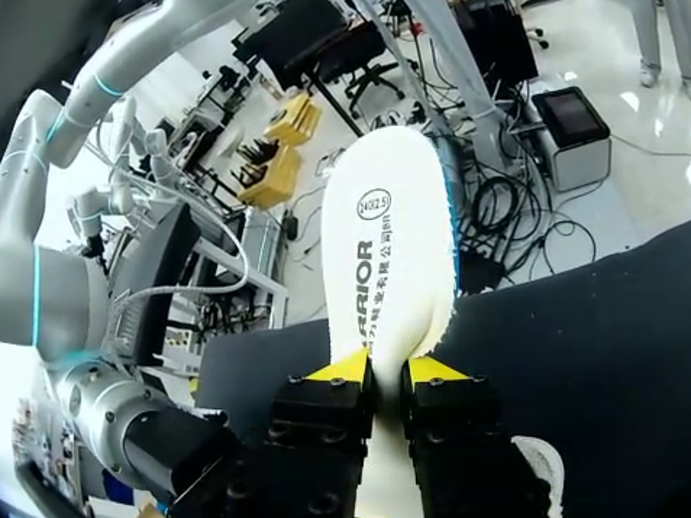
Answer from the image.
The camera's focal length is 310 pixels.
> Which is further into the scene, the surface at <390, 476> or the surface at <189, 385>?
The surface at <189, 385>
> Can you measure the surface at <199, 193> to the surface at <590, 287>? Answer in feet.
About 6.4 feet
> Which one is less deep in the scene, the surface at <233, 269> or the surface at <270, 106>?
The surface at <233, 269>
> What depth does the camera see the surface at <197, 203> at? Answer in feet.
About 5.7 feet
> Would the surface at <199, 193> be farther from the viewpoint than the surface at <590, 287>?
Yes
